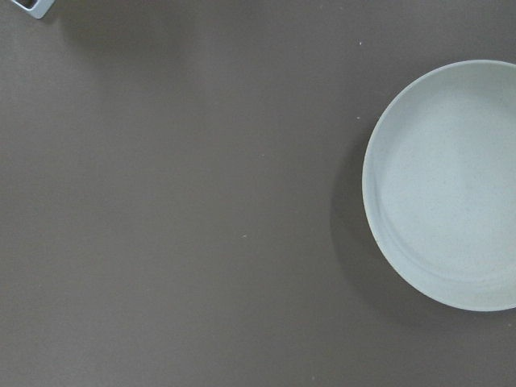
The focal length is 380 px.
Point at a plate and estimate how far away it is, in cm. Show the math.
Position in the image: (439, 173)
Opposite edges: (439, 68), (439, 301)
Apparent size = 301 − 68 = 233 px
True size ≈ 18.8 cm
Distance from the camera = focal length × true size ÷ apparent size = 380 × 18.8 ÷ 233 = 30.7 cm
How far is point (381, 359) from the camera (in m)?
0.320
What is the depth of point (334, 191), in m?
0.325
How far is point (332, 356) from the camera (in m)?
0.319
